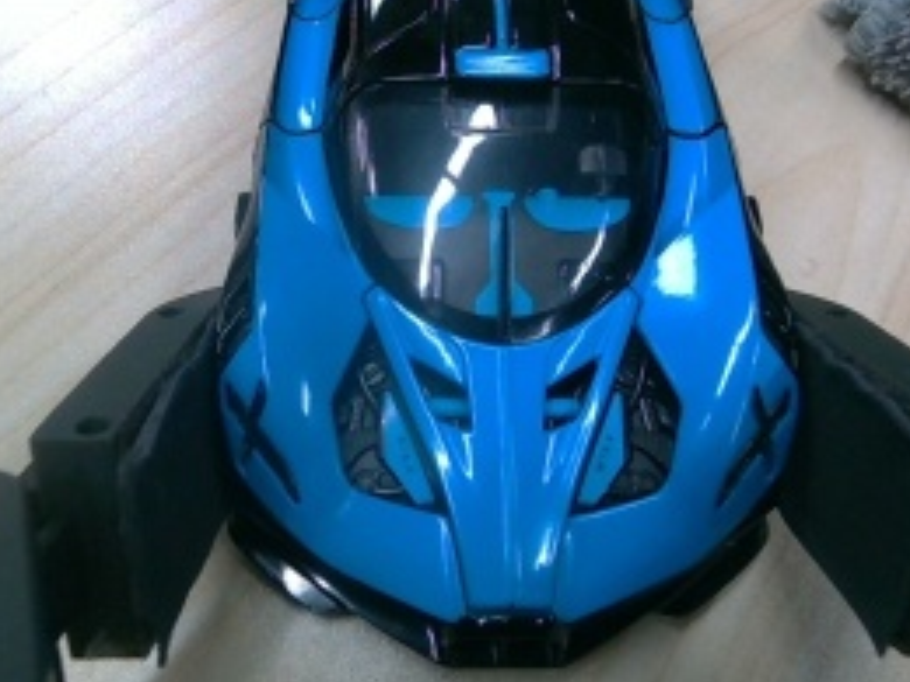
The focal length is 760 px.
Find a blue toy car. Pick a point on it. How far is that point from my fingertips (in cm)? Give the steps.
Where the fingertips would meet: pixel (485, 341), depth ≈ 11.4 cm
Blue toy car: pixel (505, 327), depth ≈ 7.9 cm
Ahead = object depth - fingertip depth = 7.9 - 11.4 = -3.5 cm
Right of the fingertips ≈ -0.1 cm
Down from the fingertips ≈ -0.4 cm
Total distance = √(ahead² + right² + down²) = √((-3.5)² + (-0.1)² + (-0.4)²) = 3.5 cm
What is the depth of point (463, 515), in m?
0.072
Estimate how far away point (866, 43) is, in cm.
13.9
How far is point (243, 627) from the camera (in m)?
0.094
